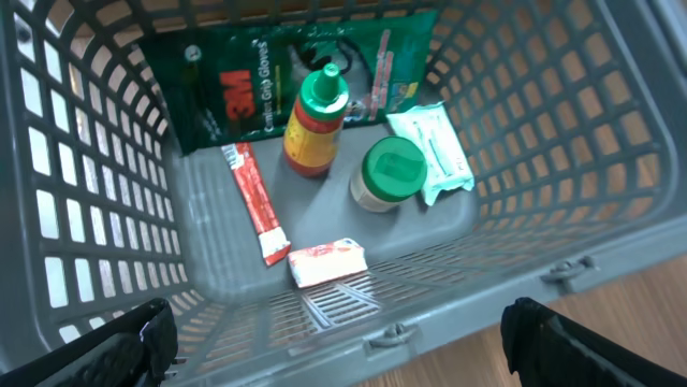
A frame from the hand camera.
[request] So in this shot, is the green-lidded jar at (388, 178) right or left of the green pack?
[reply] right
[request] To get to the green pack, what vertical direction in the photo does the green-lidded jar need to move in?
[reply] up
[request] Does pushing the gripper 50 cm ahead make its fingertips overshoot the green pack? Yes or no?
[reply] Yes
